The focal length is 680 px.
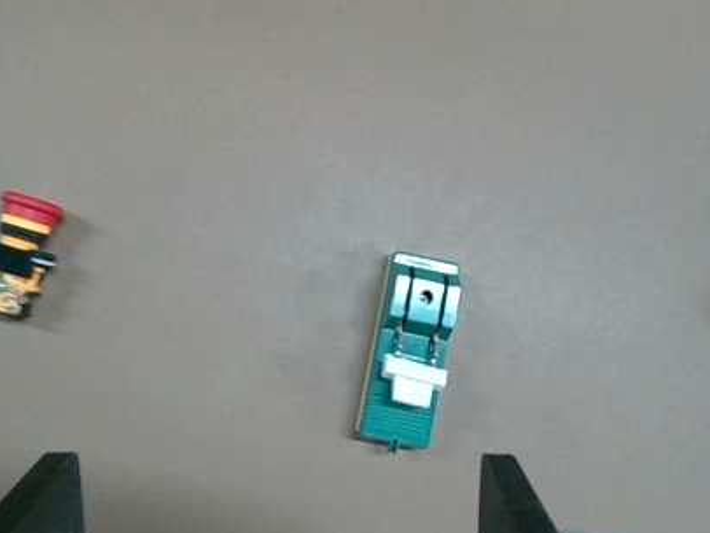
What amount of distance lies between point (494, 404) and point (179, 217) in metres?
0.244

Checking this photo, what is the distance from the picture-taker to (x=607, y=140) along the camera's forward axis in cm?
48.8

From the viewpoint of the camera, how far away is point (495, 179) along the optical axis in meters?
0.476

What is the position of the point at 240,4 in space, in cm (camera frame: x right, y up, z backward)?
(-8.2, 18.7, -47.4)

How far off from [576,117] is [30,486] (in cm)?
44.6

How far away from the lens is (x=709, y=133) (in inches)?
19.56

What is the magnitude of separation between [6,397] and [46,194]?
13.3 centimetres

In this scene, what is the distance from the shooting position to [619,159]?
1.599 ft

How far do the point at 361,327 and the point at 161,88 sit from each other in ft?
0.702

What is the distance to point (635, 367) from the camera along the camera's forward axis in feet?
1.535

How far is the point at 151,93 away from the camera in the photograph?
45.9cm

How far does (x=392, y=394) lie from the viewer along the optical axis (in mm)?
412

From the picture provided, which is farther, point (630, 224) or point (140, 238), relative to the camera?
point (630, 224)

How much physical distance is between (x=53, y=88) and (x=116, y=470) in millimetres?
258

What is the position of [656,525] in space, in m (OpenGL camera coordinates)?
(0.199, -0.171, -0.455)

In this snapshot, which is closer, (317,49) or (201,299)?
(201,299)

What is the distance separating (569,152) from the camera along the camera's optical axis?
484 millimetres

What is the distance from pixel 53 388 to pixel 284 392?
14.7cm

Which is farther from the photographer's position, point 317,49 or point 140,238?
point 317,49

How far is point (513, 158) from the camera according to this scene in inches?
18.86

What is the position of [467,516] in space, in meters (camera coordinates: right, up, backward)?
(0.073, -0.161, -0.444)
